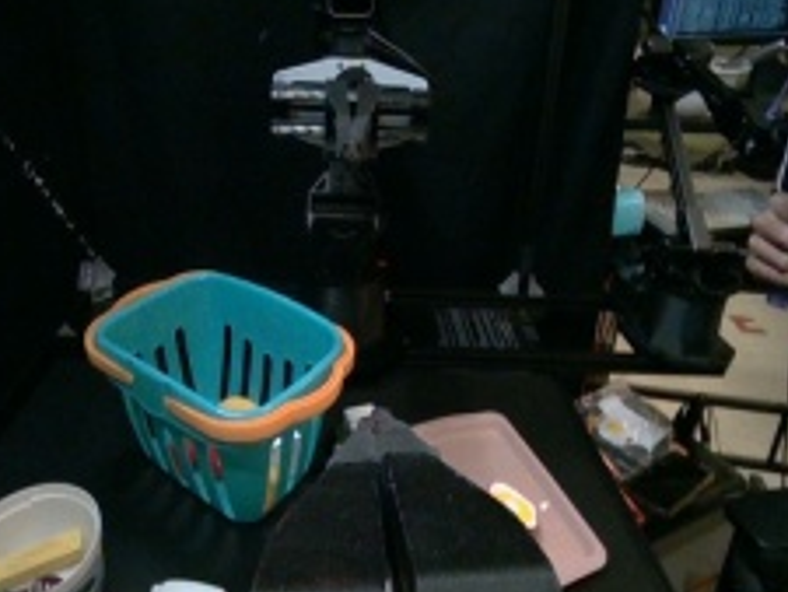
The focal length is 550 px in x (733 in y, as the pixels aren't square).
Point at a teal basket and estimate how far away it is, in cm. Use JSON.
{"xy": [225, 383], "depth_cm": 71.0}
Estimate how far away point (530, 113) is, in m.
0.779
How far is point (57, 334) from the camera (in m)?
0.796
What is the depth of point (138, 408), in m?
0.560
